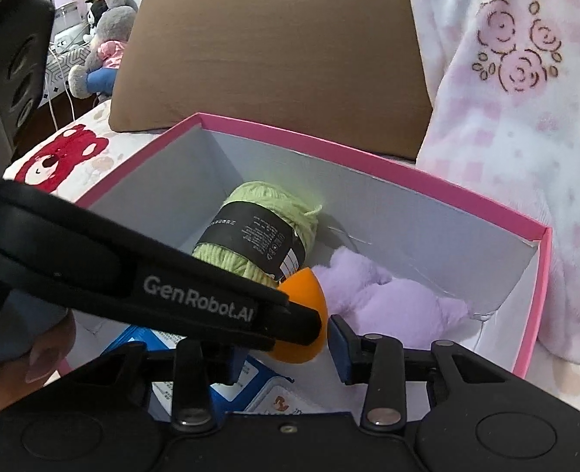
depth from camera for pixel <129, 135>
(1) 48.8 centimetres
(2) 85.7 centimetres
1
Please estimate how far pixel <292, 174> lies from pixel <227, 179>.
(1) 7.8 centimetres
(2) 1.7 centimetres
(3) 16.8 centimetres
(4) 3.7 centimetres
1
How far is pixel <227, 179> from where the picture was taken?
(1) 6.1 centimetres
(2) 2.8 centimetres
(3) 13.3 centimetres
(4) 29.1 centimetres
4
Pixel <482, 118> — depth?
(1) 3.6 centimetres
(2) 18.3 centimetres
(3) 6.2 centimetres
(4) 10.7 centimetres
2
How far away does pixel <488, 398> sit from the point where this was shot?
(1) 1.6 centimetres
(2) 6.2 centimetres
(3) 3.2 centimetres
2
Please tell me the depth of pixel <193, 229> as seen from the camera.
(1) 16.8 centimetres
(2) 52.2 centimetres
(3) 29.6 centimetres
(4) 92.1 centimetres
3
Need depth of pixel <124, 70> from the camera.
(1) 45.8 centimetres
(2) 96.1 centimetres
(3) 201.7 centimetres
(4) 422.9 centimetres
1
